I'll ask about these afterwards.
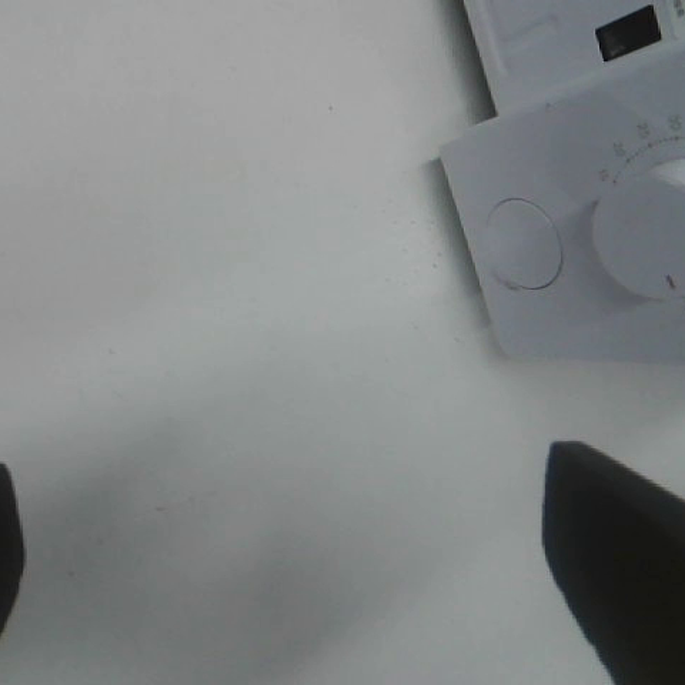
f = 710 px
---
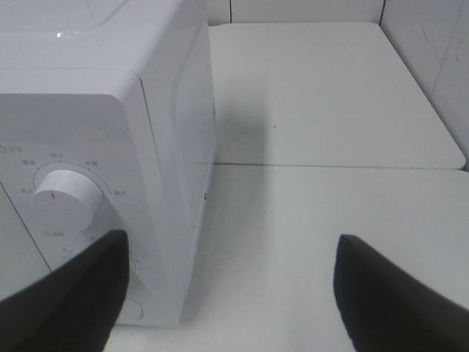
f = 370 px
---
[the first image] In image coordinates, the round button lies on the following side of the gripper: right.
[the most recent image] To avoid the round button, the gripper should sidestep right.
